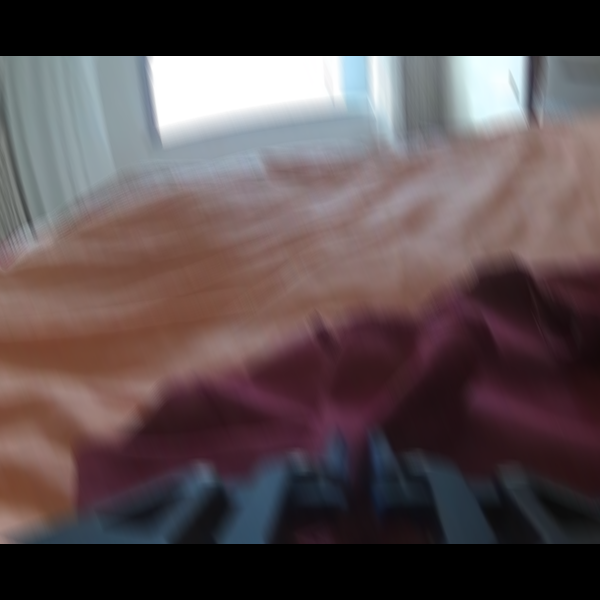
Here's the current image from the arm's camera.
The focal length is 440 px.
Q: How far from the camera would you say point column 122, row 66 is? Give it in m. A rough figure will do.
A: 2.2 metres
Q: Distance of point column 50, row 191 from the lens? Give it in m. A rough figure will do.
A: 2.2 metres
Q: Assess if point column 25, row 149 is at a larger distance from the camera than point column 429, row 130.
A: No
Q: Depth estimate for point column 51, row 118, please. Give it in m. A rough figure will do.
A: 2.1 metres
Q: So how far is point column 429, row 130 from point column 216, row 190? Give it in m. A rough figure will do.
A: 2.5 metres
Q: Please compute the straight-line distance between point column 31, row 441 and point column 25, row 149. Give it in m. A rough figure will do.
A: 2.5 metres
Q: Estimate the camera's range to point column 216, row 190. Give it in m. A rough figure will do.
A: 0.6 metres
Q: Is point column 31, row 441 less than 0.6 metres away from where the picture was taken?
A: Yes
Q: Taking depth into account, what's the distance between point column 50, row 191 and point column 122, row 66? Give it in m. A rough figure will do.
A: 0.8 metres
